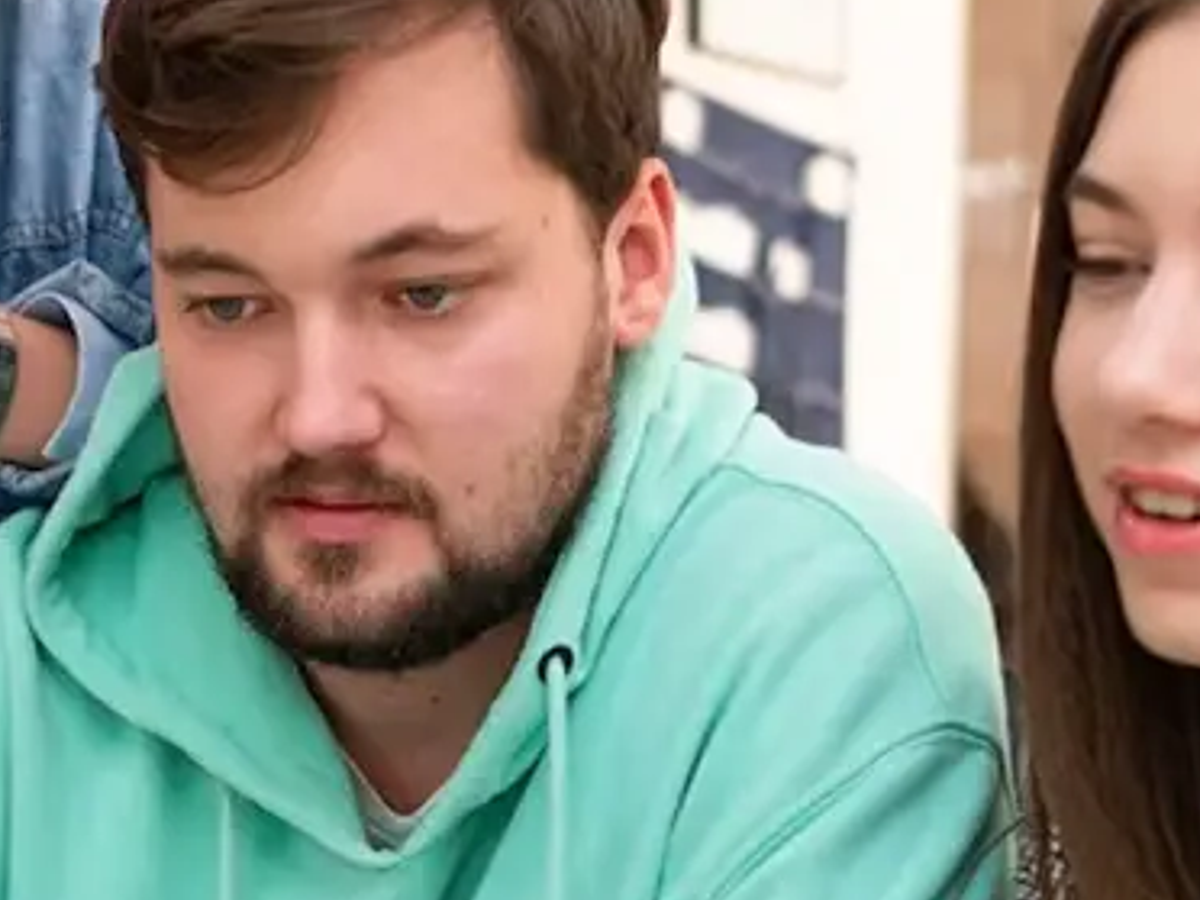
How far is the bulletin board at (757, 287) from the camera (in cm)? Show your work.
Edges: (670, 82), (837, 446)
True size ≈ 42.2 cm
Apparent size = √((837 - 670)² + (446 - 82)²) = 400 px
Focal length ≈ 3380 px
Depth = focal length × true size / apparent size = 3380 × 42.2 / 400 = 356.6 cm
